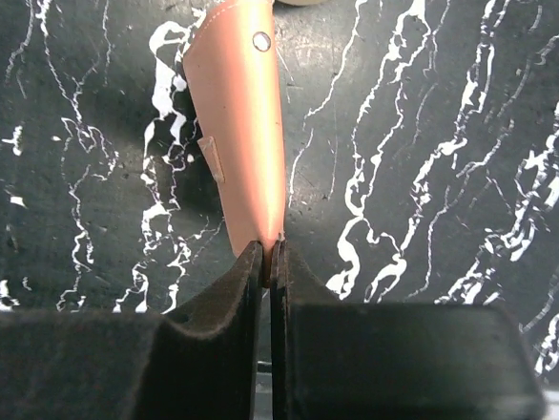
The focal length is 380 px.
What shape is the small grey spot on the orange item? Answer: Round
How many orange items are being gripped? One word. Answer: One
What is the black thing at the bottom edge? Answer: A robot gripper
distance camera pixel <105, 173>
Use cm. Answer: I'd estimate 21.9 centimetres.
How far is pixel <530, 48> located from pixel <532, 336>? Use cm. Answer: 27.4 centimetres or so.
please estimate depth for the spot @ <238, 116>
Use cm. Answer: 13.4 centimetres.
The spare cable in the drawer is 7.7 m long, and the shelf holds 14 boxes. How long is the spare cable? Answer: The spare cable is 7.7 m long.
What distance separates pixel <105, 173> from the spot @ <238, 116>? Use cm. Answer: Around 12.1 centimetres.
